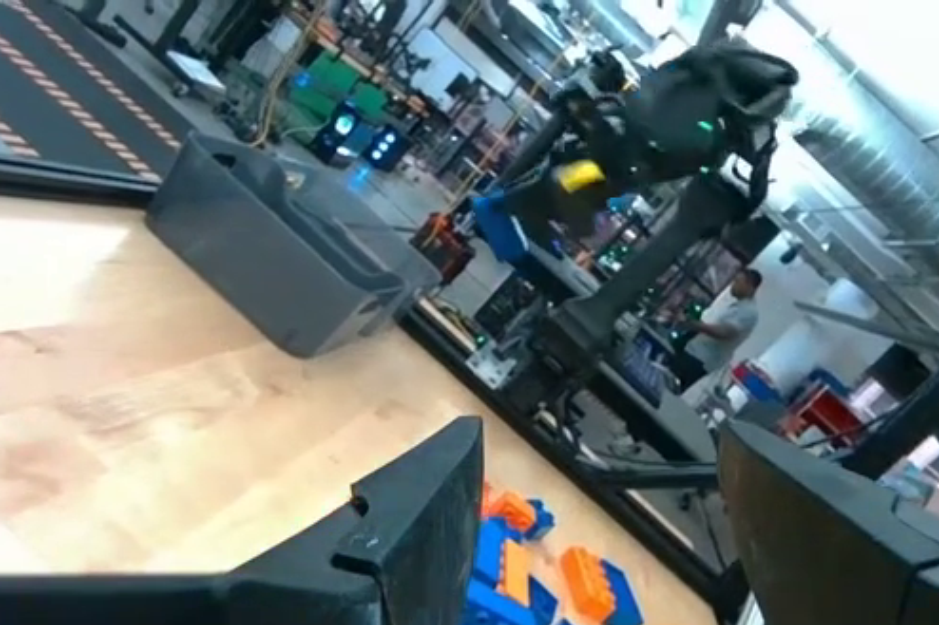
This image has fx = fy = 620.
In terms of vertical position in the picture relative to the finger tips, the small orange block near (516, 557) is further down.
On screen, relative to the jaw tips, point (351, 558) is lower.
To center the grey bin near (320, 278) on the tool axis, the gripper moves 7.4 inches to the left and 2.4 inches down.
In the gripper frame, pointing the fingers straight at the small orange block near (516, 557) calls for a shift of 1.1 inches to the left and 9.6 inches down.
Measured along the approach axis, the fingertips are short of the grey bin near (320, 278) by 15.4 inches.
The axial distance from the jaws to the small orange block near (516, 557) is 10.9 inches.
